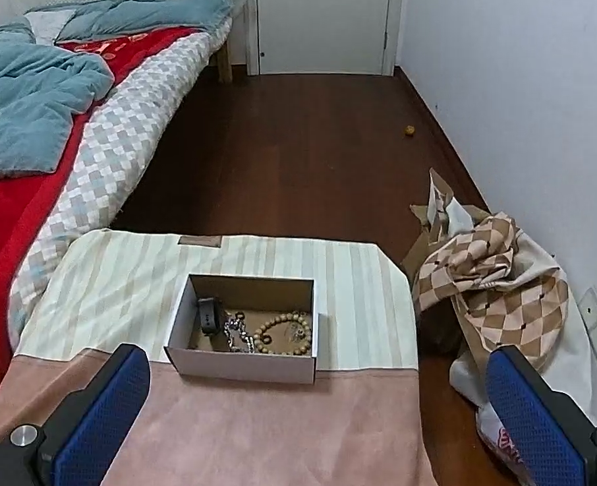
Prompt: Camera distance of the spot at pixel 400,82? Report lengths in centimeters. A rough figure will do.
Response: 236 cm

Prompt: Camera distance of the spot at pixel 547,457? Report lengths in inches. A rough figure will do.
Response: 3 in

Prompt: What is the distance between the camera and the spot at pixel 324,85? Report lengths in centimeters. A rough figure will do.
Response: 230 cm

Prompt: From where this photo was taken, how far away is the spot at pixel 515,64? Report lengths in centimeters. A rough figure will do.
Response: 104 cm

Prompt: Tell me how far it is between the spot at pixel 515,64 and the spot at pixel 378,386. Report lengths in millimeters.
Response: 1075 mm

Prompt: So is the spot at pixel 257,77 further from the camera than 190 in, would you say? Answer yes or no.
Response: No

